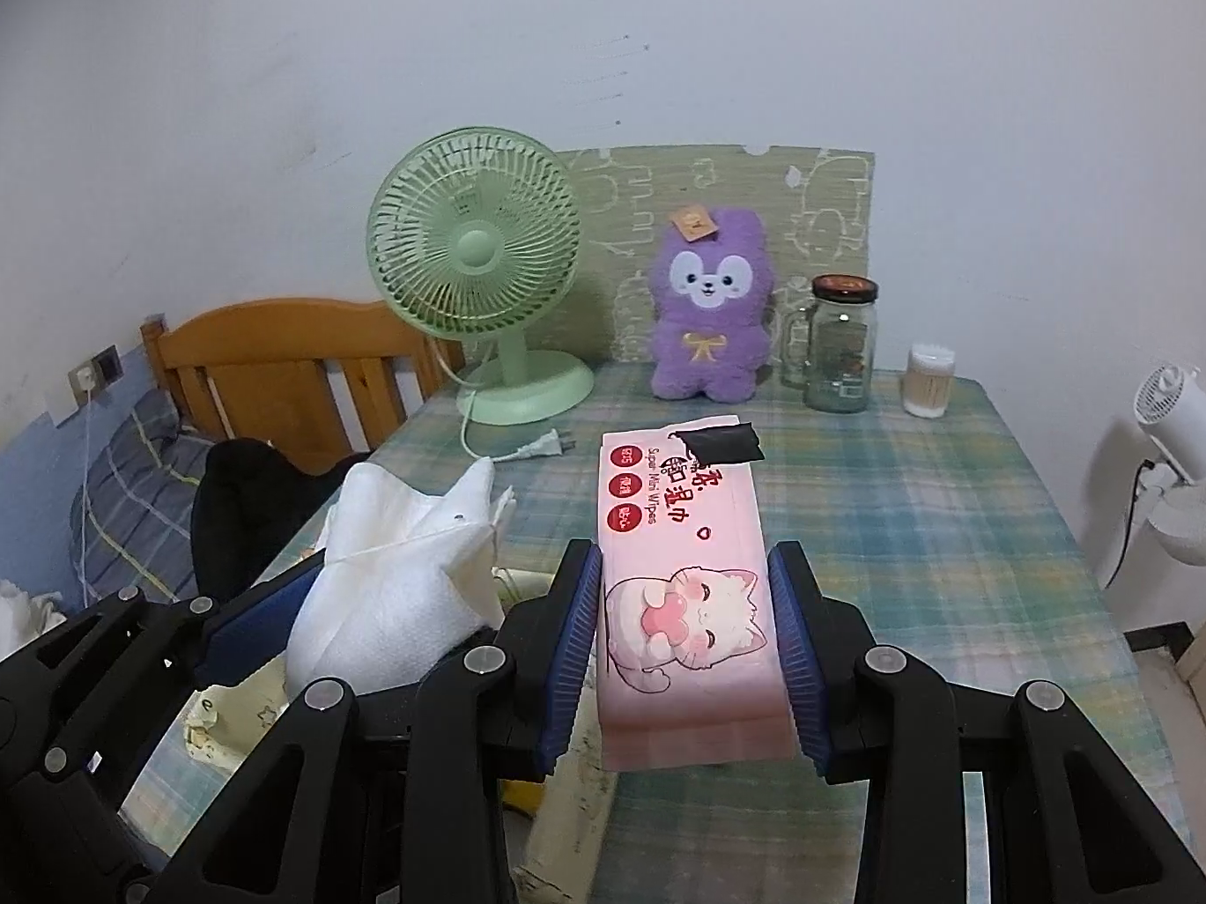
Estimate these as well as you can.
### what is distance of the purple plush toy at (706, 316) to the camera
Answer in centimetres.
57.9 centimetres

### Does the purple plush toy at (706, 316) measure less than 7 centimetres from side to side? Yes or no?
No

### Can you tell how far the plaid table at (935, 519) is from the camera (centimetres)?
42.5 centimetres

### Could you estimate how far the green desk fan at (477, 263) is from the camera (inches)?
18.1 inches

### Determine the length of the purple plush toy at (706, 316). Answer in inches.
8.7 inches

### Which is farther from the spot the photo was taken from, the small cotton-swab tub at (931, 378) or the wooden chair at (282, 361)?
The wooden chair

